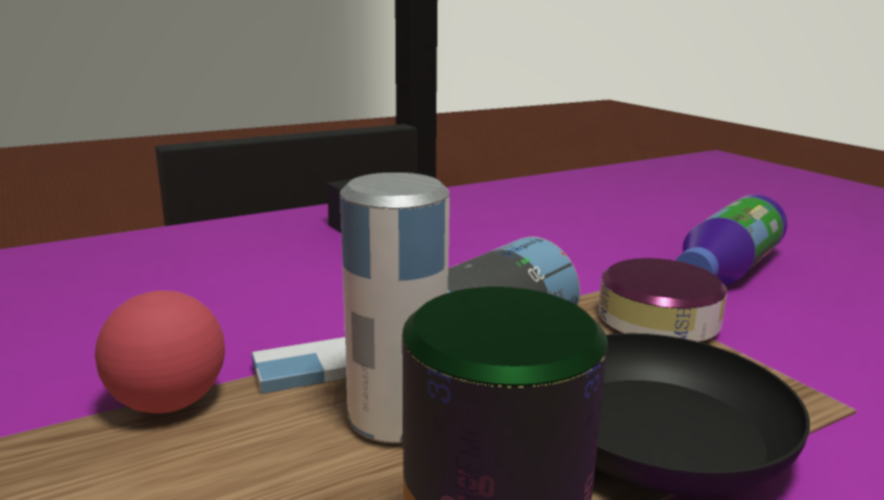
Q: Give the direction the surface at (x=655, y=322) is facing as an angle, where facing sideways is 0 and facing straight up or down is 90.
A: 0 degrees.
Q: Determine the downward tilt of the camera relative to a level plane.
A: 20 degrees.
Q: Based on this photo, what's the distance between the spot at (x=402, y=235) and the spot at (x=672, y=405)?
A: 189 millimetres.
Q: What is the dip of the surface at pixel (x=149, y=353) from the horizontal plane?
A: 63 degrees.
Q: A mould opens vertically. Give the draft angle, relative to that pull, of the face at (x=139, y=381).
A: 0 degrees.
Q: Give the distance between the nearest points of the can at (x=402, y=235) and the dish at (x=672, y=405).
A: 48 millimetres.
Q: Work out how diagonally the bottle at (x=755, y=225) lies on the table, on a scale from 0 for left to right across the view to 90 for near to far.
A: 51 degrees.
